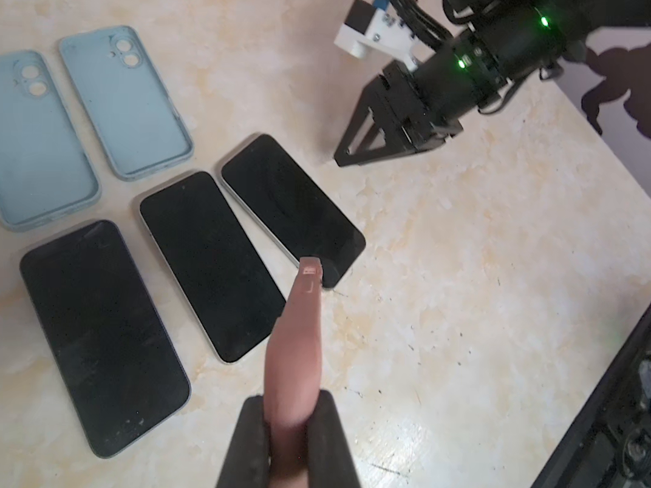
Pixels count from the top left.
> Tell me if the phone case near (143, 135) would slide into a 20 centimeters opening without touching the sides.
yes
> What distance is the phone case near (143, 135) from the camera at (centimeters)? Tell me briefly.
Relative to the camera, the phone case near (143, 135) sits at a depth of 37.3 centimeters.
